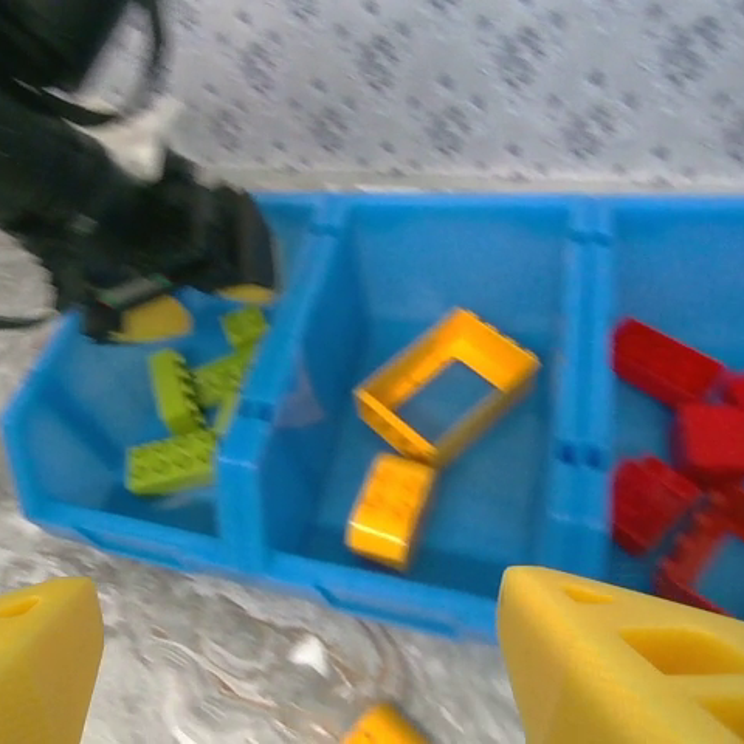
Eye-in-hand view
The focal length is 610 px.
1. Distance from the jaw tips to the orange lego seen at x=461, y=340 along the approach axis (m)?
0.318
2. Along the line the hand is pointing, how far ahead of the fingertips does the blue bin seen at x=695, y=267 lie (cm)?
27.3
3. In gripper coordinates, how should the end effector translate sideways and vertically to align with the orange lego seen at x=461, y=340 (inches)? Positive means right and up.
(4.6, -3.4)
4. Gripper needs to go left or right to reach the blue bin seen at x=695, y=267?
right
